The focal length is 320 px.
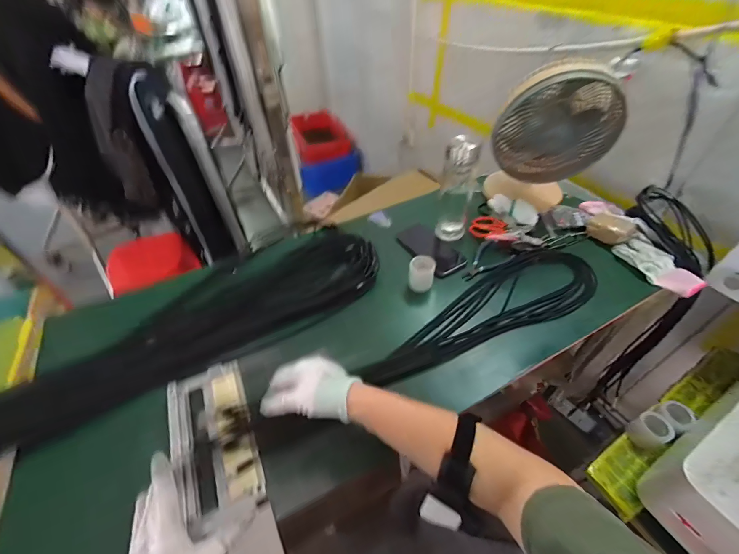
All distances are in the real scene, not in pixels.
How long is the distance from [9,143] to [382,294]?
3.338 ft

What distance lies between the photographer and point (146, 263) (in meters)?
1.203

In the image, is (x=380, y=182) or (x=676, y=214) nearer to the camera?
(x=676, y=214)

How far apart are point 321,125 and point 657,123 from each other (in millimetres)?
1779

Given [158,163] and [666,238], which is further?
[158,163]

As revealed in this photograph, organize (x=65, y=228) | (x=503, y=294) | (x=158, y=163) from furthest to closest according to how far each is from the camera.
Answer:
(x=65, y=228), (x=158, y=163), (x=503, y=294)

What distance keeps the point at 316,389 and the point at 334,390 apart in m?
0.025

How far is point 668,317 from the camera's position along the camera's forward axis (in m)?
0.660

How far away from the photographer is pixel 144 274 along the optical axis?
46.64 inches

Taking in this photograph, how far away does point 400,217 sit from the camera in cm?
82.3

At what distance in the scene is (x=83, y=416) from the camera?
18.41 inches

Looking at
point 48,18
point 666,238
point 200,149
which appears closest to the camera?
point 666,238

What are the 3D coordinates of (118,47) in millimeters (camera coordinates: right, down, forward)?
(-1608, -1471, 2053)

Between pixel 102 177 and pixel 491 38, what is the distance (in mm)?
1742

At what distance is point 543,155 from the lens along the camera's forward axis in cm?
67.5

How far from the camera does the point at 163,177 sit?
38.09 inches

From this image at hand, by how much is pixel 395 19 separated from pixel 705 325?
1480mm

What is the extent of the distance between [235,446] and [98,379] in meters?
0.259

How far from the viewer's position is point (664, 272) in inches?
23.78

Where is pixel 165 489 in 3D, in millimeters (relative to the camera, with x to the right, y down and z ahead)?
(-219, 228, 343)

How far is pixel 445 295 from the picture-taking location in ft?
2.019

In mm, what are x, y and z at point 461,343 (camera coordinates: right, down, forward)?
(153, 110, 533)

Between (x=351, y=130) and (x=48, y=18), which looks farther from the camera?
(x=351, y=130)
